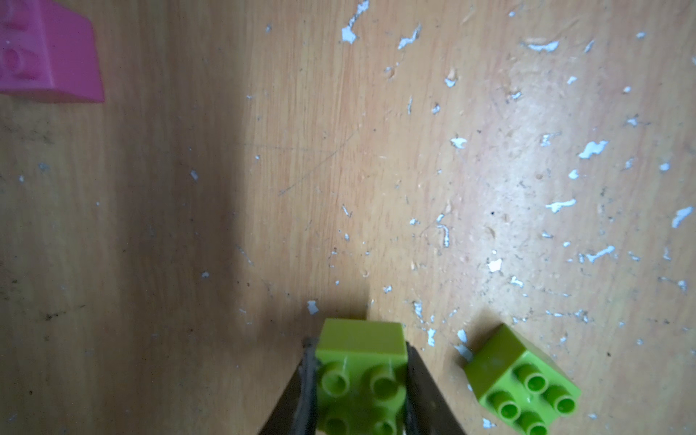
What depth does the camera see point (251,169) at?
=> ~0.111 m
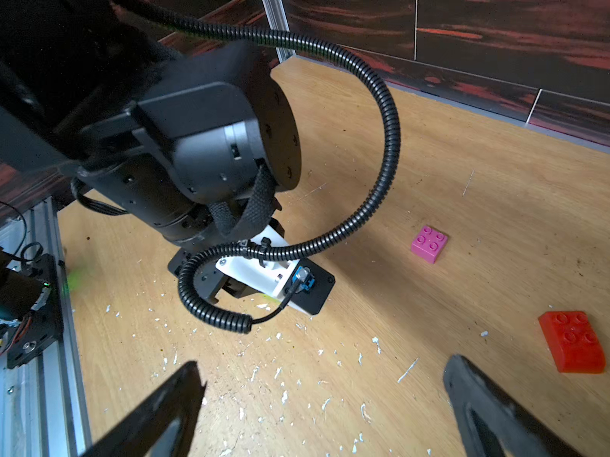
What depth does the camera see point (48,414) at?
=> ~0.341 m
